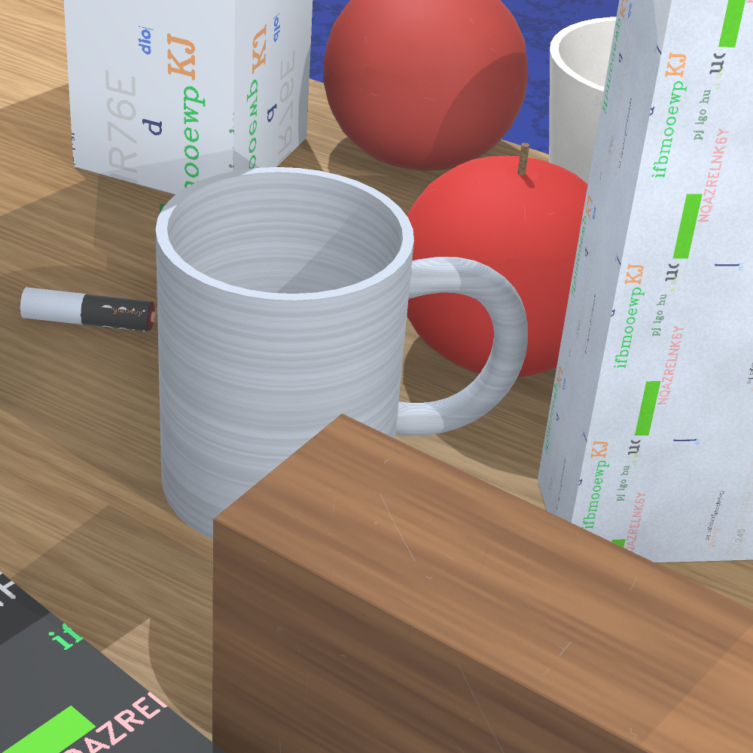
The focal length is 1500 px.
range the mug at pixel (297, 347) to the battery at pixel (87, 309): 14cm
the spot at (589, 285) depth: 40cm
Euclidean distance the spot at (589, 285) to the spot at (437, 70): 19cm
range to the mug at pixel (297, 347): 39cm
